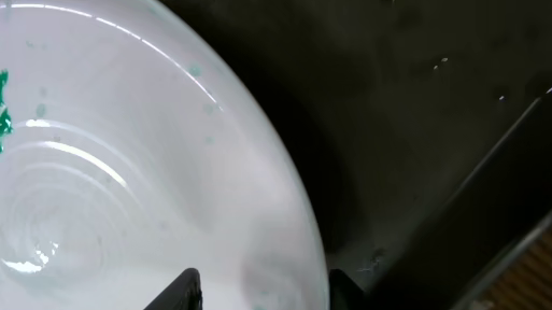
Is the plate at (137,180) at less than 7 cm from the camera?
No.
Range to pixel (86,298) (centimeters)? Use a full sentence.
The range from the camera to pixel (86,298) is 11.7 cm.
Please report the distance between the lens and pixel (100,258). Use centimeters. Use a full sentence.
The image puts pixel (100,258) at a depth of 11.1 cm.
Range to pixel (197,202) (centimeters)? Use a full sentence.
Pixel (197,202) is at a depth of 10.0 cm.
Checking: how far is pixel (441,111) from my camera right now (centimeters)? Use a full sentence.
The estimated depth of pixel (441,111) from the camera is 9.0 cm.
How far does the camera sit from pixel (491,281) (centimeters)? Use a full sentence.
Pixel (491,281) lies at roughly 9.9 cm from the camera.
Work out how far pixel (288,262) is from the camera's viewpoint. Use centimeters. Use a full sentence.
From where the picture was taken, pixel (288,262) is about 9.8 cm away.
